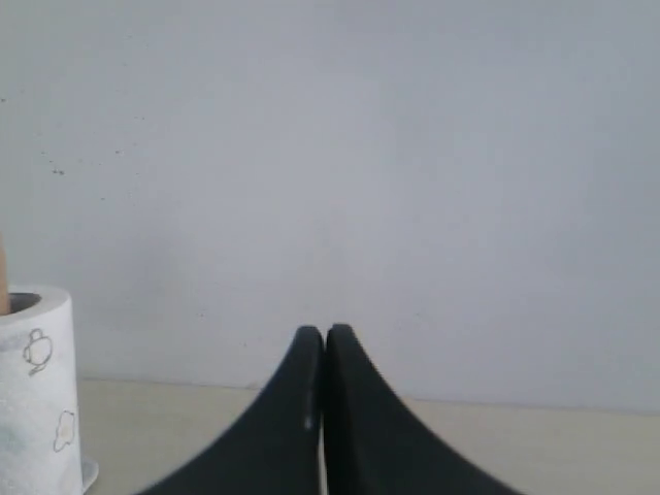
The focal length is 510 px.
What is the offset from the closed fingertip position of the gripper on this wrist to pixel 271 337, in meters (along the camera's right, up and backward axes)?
(-0.081, -0.127, -0.610)

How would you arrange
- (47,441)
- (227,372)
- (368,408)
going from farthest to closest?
(227,372), (47,441), (368,408)

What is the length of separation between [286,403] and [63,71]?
0.763 m

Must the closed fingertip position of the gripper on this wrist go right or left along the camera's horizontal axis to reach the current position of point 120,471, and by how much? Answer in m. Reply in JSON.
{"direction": "left", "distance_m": 0.237}

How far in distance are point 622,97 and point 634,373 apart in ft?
1.151

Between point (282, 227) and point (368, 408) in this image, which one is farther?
point (282, 227)

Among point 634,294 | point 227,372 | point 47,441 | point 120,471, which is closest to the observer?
point 47,441

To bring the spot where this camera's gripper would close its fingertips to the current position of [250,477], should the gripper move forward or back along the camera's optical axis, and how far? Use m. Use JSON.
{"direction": "back", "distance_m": 0.059}

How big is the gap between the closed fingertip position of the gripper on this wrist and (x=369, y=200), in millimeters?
560

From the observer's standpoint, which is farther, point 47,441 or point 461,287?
point 461,287

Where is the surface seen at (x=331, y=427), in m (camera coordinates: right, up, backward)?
(0.001, -0.038, -0.097)

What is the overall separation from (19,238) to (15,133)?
0.507ft

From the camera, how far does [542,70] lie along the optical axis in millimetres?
614

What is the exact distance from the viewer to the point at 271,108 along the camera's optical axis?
2.208ft

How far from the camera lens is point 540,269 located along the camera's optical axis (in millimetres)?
658

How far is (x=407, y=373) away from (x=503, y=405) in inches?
5.30

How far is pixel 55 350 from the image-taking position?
30.4 centimetres

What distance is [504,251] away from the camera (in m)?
0.660

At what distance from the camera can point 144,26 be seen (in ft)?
2.232

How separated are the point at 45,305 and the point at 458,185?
1.614 ft

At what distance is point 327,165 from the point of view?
0.674 m

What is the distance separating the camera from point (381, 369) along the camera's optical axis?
71.5 centimetres

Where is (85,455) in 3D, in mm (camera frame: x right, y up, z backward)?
(-293, -275, -618)

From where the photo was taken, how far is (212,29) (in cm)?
66.7

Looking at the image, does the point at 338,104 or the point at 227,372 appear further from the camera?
the point at 227,372

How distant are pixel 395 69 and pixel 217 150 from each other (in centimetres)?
25.9

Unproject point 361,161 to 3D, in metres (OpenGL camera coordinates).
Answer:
(0.043, 0.086, -0.666)
